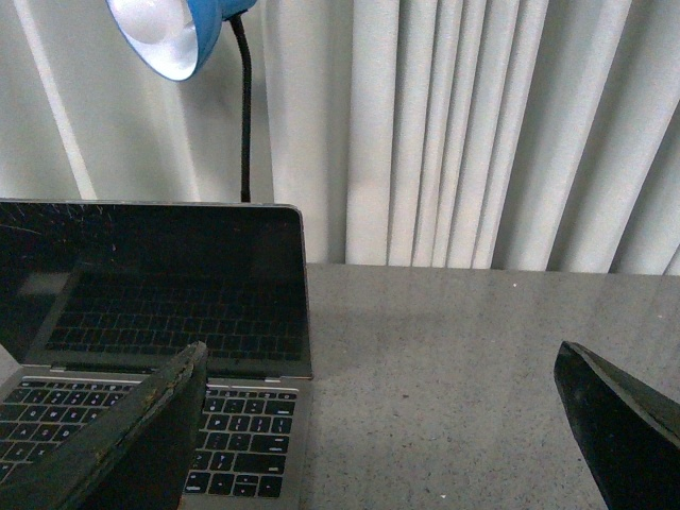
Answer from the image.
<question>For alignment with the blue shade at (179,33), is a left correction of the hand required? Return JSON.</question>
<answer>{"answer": true}</answer>
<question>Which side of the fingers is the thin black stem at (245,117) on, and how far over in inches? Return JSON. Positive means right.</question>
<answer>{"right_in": -4.5}</answer>
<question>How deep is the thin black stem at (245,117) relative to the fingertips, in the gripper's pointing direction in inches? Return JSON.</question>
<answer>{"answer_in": 15.8}</answer>
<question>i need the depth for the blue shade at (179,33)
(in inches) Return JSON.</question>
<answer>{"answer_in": 13.6}</answer>
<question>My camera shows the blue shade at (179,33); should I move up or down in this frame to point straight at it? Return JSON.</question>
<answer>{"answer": "up"}</answer>
